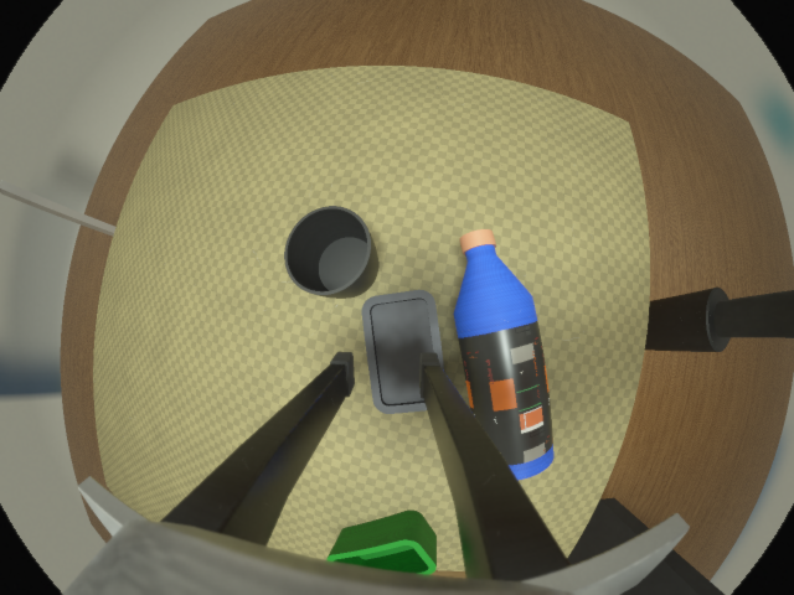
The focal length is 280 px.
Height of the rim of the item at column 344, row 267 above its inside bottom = 59 millimetres
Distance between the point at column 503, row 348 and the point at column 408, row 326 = 95 millimetres
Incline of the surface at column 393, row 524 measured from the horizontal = 90°
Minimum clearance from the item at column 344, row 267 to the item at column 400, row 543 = 229 millimetres
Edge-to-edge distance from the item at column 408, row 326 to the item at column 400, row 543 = 120 millimetres
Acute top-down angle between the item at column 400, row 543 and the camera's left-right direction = 28°
